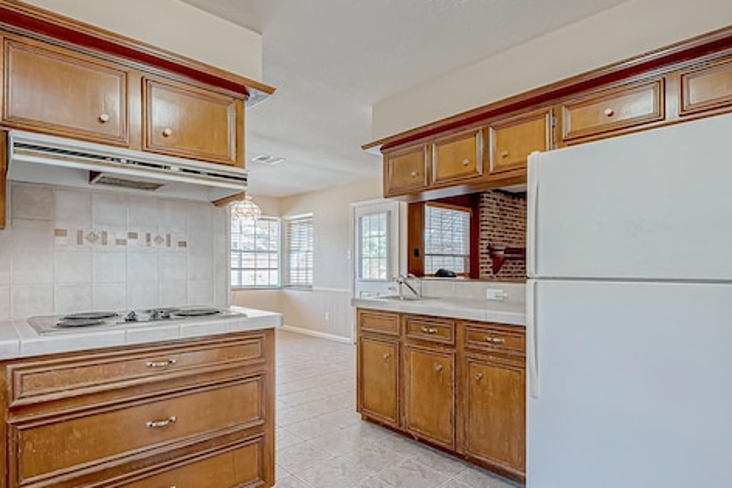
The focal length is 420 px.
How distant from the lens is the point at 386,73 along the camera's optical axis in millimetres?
3001

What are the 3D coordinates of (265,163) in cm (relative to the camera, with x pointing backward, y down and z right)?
(-529, -102, -130)

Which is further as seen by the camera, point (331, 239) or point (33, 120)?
point (331, 239)

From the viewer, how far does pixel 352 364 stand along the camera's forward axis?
502 cm

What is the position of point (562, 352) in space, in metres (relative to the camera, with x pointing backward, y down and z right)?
(-1.89, 0.48, 0.86)

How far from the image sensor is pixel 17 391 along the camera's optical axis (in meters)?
1.36

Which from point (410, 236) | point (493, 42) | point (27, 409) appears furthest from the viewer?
point (410, 236)

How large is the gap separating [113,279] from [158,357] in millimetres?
706

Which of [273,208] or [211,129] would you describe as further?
[273,208]

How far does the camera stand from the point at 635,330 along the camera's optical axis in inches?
67.1

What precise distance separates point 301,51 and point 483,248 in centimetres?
201

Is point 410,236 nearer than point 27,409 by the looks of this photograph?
No

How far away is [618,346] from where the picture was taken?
5.71 ft

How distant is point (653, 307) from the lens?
1.67 m

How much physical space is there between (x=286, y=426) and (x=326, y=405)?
57cm

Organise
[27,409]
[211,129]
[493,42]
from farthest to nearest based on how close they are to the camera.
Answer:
1. [493,42]
2. [211,129]
3. [27,409]

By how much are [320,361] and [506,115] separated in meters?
3.68

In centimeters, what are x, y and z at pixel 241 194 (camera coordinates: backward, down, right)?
(-229, -27, -70)

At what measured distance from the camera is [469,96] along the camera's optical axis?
2935 mm

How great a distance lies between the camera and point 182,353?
5.80 ft

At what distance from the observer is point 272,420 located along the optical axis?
2.09m

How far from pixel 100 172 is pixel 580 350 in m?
2.26

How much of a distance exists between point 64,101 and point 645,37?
275cm
